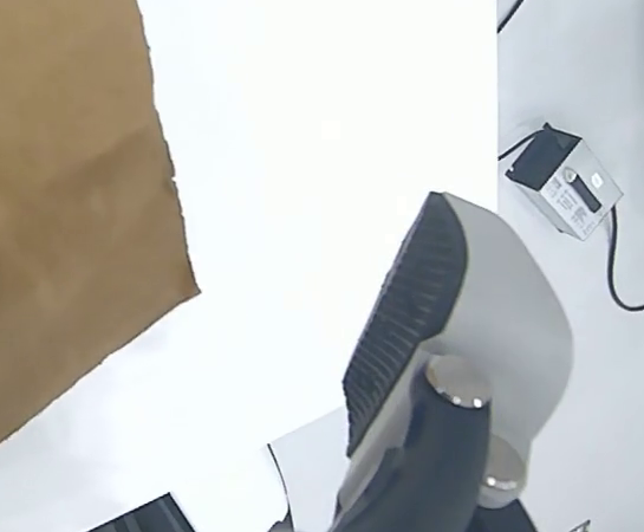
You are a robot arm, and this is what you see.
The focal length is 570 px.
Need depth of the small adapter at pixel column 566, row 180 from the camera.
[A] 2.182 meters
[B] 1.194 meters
B

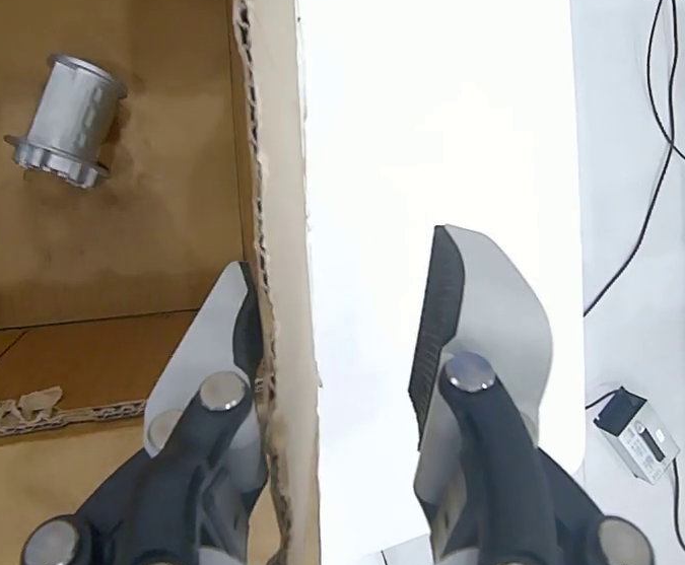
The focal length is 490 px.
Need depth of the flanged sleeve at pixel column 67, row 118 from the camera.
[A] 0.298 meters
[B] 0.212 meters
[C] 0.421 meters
A

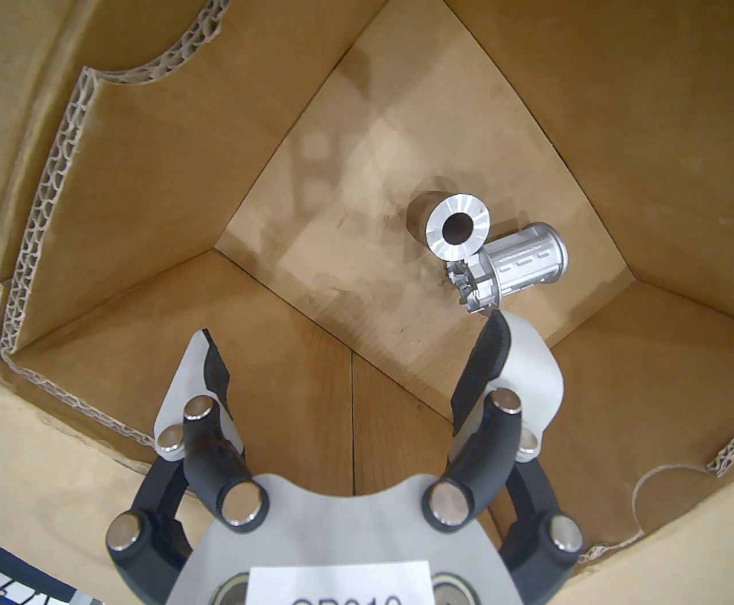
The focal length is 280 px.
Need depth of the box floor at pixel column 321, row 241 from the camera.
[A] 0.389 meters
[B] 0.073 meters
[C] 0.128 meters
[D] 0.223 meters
D

